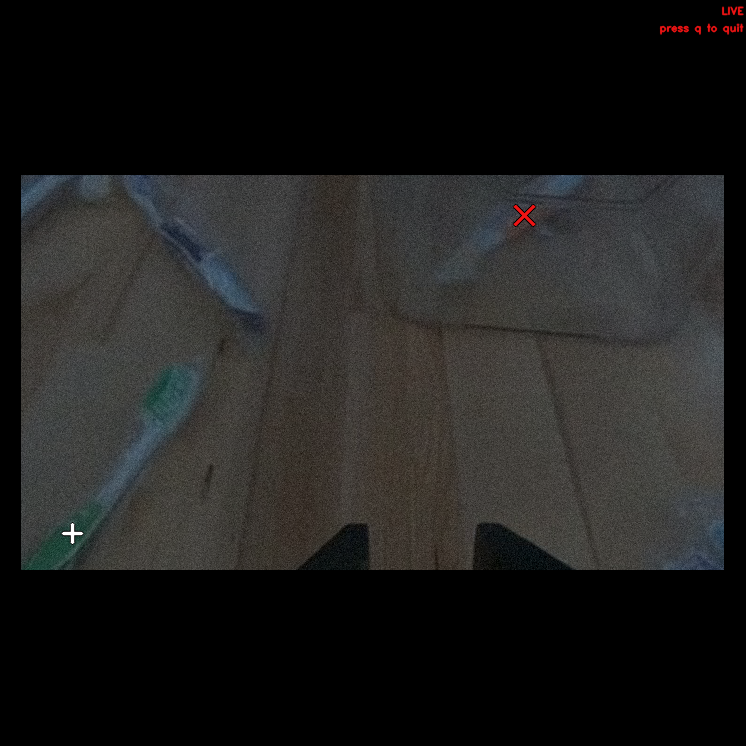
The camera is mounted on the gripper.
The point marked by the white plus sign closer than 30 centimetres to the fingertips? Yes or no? yes
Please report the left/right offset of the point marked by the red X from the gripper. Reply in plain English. Roughly 4.8 centimetres right.
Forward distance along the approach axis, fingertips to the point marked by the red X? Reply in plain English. About 16.0 centimetres.
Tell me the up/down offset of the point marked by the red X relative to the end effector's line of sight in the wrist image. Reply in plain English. 5.6 centimetres up relative to the gripper axis.
